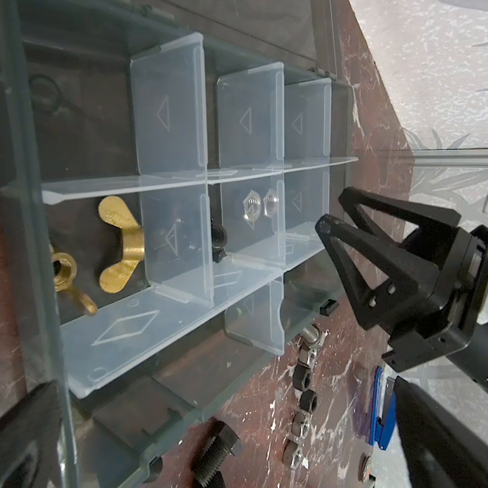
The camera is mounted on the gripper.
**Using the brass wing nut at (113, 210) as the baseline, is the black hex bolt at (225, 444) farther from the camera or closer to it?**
Farther

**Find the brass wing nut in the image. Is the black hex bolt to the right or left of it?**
Right

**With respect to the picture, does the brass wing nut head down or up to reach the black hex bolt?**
Down

